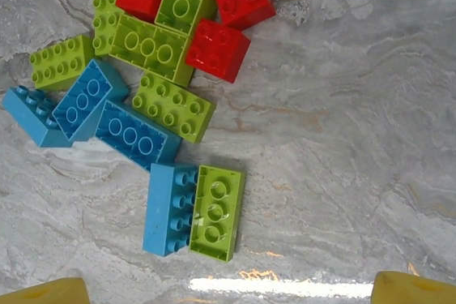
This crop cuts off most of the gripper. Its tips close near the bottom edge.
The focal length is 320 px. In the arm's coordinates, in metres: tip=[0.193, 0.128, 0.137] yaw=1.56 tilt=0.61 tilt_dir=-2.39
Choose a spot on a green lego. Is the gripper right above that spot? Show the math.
Green lego: at (58, 64)
Spot straight below the gripper: (312, 219)
Error right in the picture ≈ -0.199 m
Error up in the picture ≈ 0.124 m
Picture right, in the arm's axes = (cos(yaw), sin(yaw)) = (cos(1.56), sin(1.56)) = (0.011, 1.000)
Picture up, in the arm's axes = (-sin(yaw), cos(yaw)) = (-1.000, 0.011)
Move = error right × picture right + error up × picture up = -0.199 × (0.011, 1.000) + 0.124 × (-1.000, 0.011) = (-0.126, -0.198) m
New position = tip + move = (0.193, 0.128) + (-0.126, -0.198) = (0.067, -0.070) m
Length of the move = √((-0.126)² + (-0.198)²) = 0.235 m
Lined up (within 0.02 m)? 0.235 ≥ 0.02, so no
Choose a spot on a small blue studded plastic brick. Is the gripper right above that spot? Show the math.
Small blue studded plastic brick: at (172, 191)
Spot straight below the gripper: (312, 219)
Error right in the picture ≈ -0.085 m
Error up in the picture ≈ 0.019 m
Picture right, in the arm's axes = (cos(yaw), sin(yaw)) = (cos(1.56), sin(1.56)) = (0.011, 1.000)
Picture up, in the arm's axes = (-sin(yaw), cos(yaw)) = (-1.000, 0.011)
Move = error right × picture right + error up × picture up = -0.085 × (0.011, 1.000) + 0.019 × (-1.000, 0.011) = (-0.020, -0.085) m
New position = tip + move = (0.193, 0.128) + (-0.020, -0.085) = (0.173, 0.043) m
Length of the move = √((-0.020)² + (-0.085)²) = 0.087 m
Lined up (within 0.02 m)? 0.087 ≥ 0.02, so no
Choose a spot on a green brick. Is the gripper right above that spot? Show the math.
Green brick: at (220, 186)
Spot straight below the gripper: (312, 219)
Error right in the picture ≈ -0.060 m
Error up in the picture ≈ 0.021 m
Picture right, in the arm's axes = (cos(yaw), sin(yaw)) = (cos(1.56), sin(1.56)) = (0.011, 1.000)
Picture up, in the arm's axes = (-sin(yaw), cos(yaw)) = (-1.000, 0.011)
Move = error right × picture right + error up × picture up = -0.060 × (0.011, 1.000) + 0.021 × (-1.000, 0.011) = (-0.022, -0.060) m
New position = tip + move = (0.193, 0.128) + (-0.022, -0.060) = (0.171, 0.068) m
Length of the move = √((-0.022)² + (-0.060)²) = 0.064 m
Lined up (within 0.02 m)? 0.064 ≥ 0.02, so no
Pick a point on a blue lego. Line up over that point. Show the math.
Blue lego: at (100, 83)
Spot straight below the gripper: (312, 219)
Error right in the picture ≈ -0.154 m
Error up in the picture ≈ 0.101 m
Picture right, in the arm's axes = (cos(yaw), sin(yaw)) = (cos(1.56), sin(1.56)) = (0.011, 1.000)
Picture up, in the arm's axes = (-sin(yaw), cos(yaw)) = (-1.000, 0.011)
Move = error right × picture right + error up × picture up = -0.154 × (0.011, 1.000) + 0.101 × (-1.000, 0.011) = (-0.103, -0.153) m
New position = tip + move = (0.193, 0.128) + (-0.103, -0.153) = (0.090, -0.025) m
Length of the move = √((-0.103)² + (-0.153)²) = 0.184 m
Lined up before moving (within 0.02 m)? 0.184 ≥ 0.02, so no
